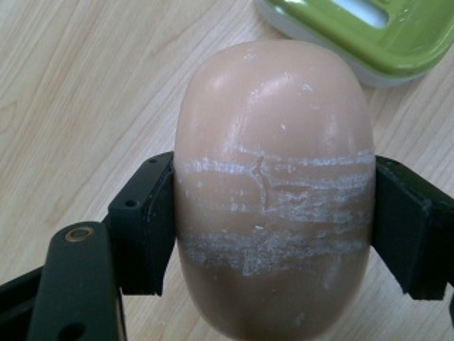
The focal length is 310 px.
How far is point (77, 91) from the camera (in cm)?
17.7
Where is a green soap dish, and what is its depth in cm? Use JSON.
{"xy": [392, 36], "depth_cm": 15.4}
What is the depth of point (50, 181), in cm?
18.4
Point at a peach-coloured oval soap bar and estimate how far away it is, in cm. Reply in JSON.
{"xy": [274, 159], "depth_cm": 6.9}
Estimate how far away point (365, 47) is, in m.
0.129
